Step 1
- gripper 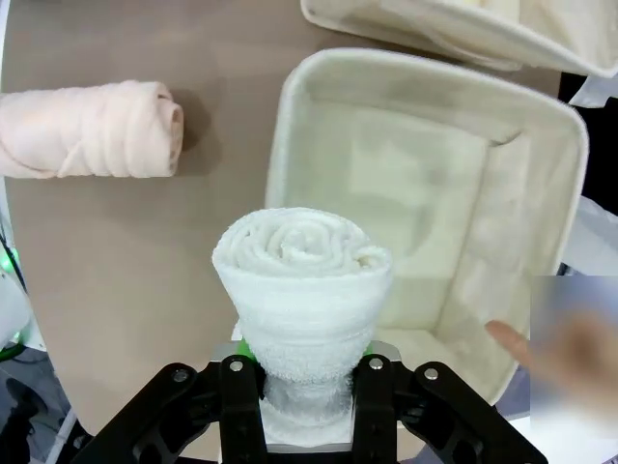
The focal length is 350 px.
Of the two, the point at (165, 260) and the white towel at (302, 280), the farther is the point at (165, 260).
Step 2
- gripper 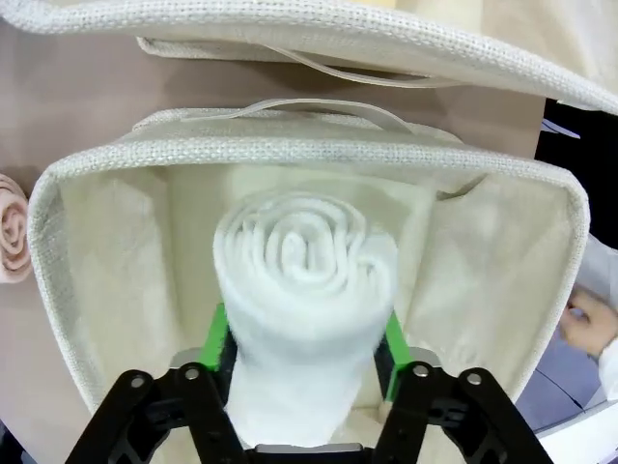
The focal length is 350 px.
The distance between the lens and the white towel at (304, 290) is 104 millimetres.
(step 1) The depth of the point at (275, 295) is 99 millimetres.
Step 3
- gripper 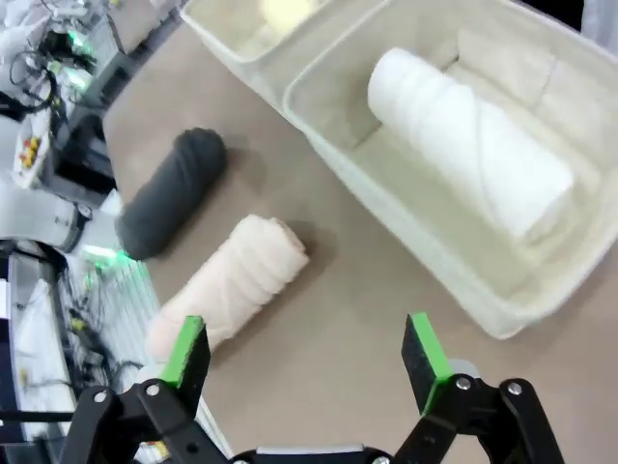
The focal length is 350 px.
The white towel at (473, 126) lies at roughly 253 millimetres from the camera.
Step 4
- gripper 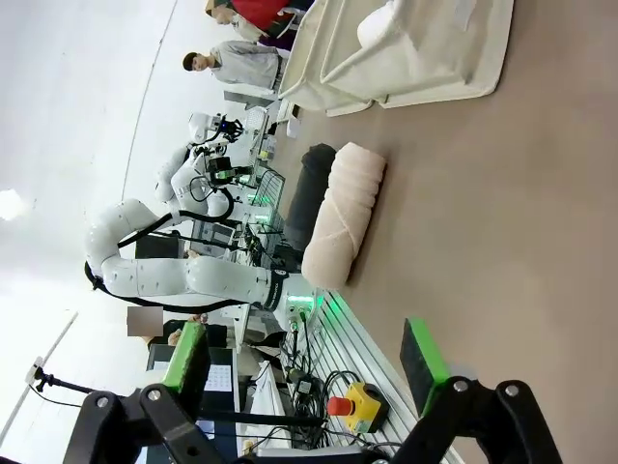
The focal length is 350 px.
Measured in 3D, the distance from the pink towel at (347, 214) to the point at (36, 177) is 4807 millimetres.
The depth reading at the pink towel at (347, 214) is 498 millimetres.
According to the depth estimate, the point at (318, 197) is 669 millimetres from the camera.
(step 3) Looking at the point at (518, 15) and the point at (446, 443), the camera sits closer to the point at (446, 443).
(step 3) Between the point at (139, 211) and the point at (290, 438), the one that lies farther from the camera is the point at (139, 211).
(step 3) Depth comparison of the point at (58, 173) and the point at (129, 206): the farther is the point at (58, 173).
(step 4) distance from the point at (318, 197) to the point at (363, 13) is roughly 352 millimetres
